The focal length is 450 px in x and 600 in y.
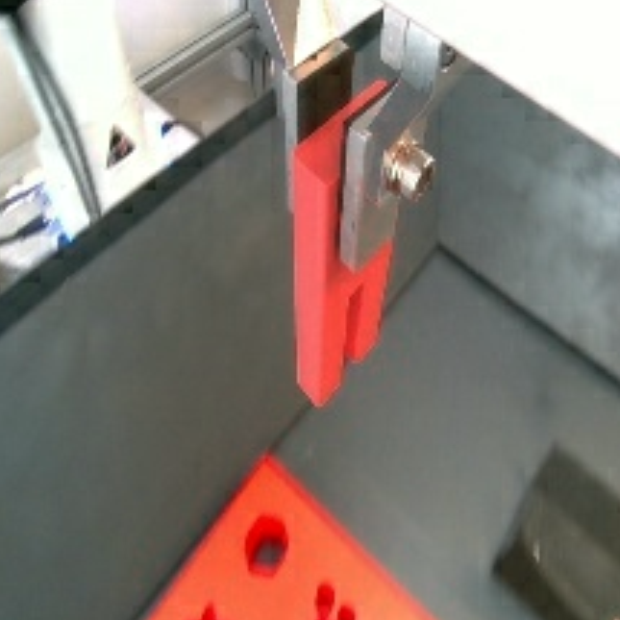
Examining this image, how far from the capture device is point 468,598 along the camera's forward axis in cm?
39.7

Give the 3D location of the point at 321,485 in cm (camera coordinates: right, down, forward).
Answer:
(1.2, 13.1, 44.7)

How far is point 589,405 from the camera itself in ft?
1.595

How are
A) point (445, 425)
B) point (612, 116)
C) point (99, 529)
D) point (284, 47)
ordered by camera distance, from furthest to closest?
point (445, 425) → point (99, 529) → point (284, 47) → point (612, 116)

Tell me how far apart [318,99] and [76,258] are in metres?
0.317

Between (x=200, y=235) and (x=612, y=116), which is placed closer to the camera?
(x=612, y=116)

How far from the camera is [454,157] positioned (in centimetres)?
58.3

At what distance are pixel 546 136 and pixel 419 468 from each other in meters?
0.332

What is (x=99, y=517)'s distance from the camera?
14.60 inches

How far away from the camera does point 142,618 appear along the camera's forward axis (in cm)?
38.8

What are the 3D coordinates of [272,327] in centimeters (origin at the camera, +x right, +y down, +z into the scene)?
(-3.8, 1.3, 45.9)

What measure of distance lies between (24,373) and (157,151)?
0.994 ft

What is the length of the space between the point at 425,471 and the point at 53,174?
483 millimetres

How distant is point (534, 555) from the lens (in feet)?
1.152

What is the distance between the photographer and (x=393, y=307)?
551mm

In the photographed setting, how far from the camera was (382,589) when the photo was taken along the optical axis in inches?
13.94

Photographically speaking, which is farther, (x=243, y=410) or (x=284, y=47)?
(x=243, y=410)

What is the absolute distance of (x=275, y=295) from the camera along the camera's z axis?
0.461 metres

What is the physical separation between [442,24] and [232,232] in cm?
37.2

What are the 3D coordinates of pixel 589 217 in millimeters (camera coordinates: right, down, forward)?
(316, -78, 506)

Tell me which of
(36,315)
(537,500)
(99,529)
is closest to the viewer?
(36,315)

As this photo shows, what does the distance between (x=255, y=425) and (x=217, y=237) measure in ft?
0.467

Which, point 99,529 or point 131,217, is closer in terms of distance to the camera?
point 99,529
